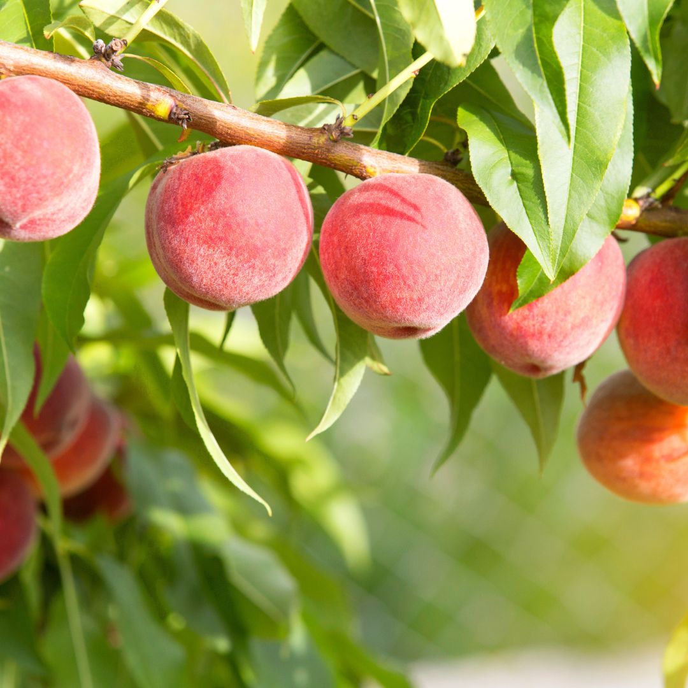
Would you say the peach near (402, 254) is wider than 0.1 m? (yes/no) no
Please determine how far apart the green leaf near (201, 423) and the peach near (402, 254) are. 0.114 m
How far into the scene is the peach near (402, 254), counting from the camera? 0.517 m
